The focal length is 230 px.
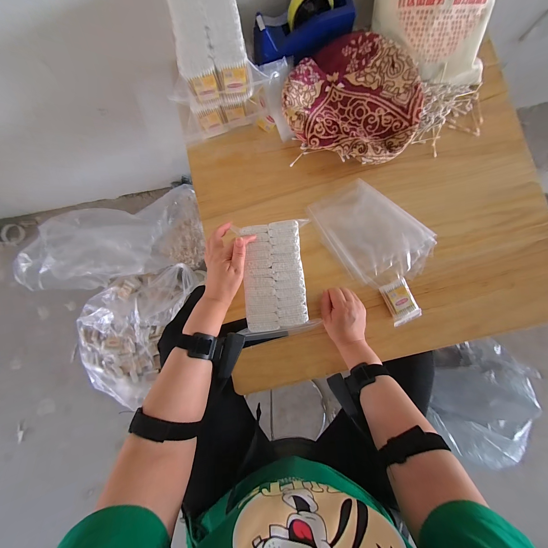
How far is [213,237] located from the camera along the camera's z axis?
410mm

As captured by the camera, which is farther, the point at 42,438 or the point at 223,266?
the point at 42,438

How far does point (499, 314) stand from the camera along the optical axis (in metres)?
0.49

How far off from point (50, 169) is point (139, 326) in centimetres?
69.5

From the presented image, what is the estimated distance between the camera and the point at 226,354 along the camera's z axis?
0.37 metres

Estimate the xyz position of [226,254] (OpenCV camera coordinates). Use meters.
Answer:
(-0.080, -0.032, 0.390)

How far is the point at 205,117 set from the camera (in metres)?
0.48

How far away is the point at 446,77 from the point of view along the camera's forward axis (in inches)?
19.27

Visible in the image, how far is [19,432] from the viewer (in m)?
0.86

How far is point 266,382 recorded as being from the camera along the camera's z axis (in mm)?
486

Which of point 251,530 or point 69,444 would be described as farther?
point 69,444

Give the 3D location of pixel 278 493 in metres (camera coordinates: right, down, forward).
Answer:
(0.005, 0.257, 0.270)

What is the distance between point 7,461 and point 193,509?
1035 millimetres

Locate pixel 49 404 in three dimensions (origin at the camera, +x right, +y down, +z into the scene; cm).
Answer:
(-83.5, 48.3, 85.6)

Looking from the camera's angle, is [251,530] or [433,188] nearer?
[251,530]

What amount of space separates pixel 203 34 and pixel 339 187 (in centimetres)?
35.8

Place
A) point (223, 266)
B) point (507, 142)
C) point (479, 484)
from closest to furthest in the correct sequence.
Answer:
point (223, 266) < point (507, 142) < point (479, 484)

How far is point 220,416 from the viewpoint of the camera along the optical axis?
484mm

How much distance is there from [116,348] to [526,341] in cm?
165.5

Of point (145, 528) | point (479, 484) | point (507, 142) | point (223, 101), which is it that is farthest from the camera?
point (479, 484)

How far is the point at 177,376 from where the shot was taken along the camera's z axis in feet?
1.06

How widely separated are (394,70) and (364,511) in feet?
2.34

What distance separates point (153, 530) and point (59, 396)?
0.98 metres
